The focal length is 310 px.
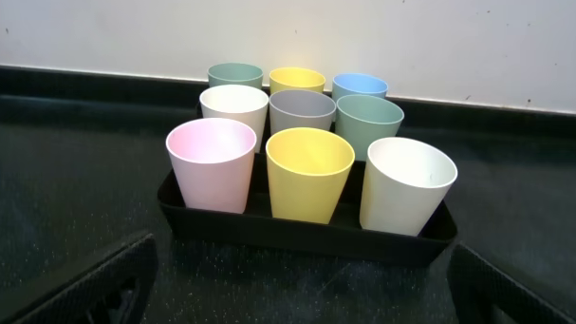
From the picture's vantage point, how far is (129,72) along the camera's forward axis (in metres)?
0.477

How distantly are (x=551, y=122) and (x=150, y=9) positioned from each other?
0.641 m

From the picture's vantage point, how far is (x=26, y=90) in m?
0.482

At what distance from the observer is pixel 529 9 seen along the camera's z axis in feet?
1.364

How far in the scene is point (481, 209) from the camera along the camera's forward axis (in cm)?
34.5

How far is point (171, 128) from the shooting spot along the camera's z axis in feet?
1.448

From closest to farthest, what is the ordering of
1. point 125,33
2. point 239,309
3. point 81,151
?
point 239,309
point 81,151
point 125,33

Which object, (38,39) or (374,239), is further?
(38,39)

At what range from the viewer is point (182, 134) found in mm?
274

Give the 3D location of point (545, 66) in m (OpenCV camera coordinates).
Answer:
(0.385, -0.142, 0.458)

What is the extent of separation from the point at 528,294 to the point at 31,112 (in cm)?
58.7

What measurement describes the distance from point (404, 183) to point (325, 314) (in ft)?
0.367

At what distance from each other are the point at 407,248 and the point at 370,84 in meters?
0.245

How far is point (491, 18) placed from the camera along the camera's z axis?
42.0 centimetres

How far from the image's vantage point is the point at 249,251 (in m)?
0.270

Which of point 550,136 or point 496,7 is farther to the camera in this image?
point 550,136

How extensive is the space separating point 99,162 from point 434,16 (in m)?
0.474

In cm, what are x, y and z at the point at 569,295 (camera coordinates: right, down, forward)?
(23.8, 11.3, 26.0)

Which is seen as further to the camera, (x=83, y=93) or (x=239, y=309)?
(x=83, y=93)

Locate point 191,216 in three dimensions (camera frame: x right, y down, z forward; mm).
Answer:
(-81, 45, 257)

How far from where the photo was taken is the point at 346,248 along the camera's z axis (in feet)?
0.857

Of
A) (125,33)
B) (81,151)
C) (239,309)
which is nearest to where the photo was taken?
(239,309)

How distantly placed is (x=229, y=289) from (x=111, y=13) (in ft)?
1.375
